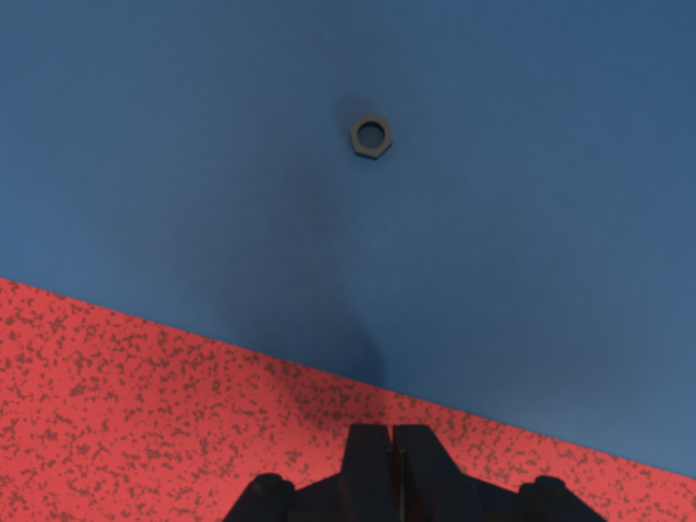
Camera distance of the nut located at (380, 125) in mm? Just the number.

120

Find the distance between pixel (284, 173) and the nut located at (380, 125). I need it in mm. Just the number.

27

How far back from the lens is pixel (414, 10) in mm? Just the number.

124

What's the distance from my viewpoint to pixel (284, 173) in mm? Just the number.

124

